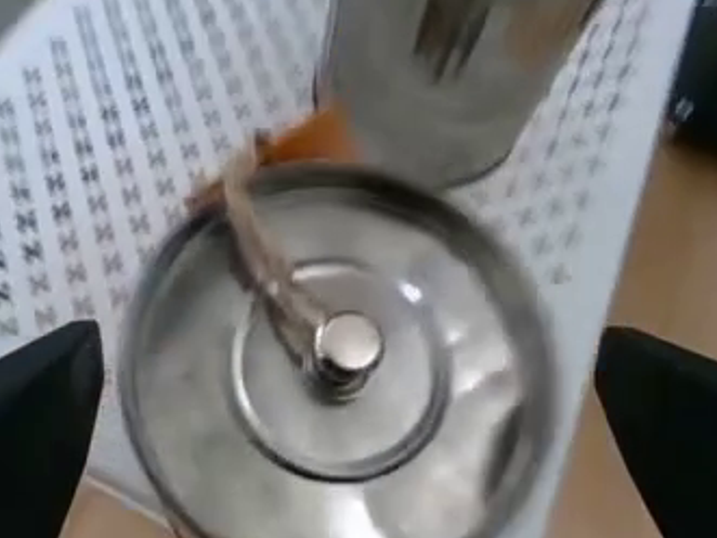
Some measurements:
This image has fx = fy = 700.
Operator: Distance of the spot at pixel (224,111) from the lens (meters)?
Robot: 0.240
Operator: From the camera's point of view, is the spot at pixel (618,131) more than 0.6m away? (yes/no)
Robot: no
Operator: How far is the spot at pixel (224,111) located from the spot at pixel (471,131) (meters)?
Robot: 0.084
